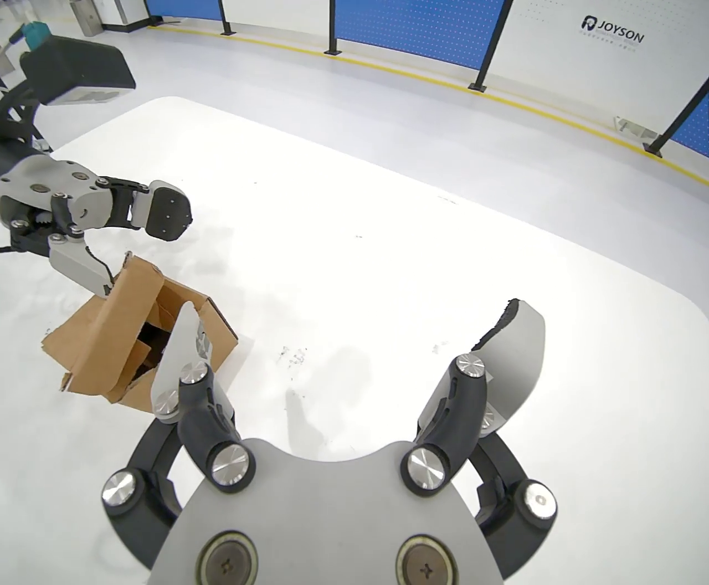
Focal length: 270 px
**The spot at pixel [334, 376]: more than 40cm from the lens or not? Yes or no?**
no

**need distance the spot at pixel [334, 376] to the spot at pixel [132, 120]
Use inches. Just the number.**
24.4

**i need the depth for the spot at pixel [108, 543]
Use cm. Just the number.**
18.5

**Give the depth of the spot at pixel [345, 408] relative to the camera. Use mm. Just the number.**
233

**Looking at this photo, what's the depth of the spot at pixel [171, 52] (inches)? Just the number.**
95.1

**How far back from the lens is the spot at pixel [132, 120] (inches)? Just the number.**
19.2

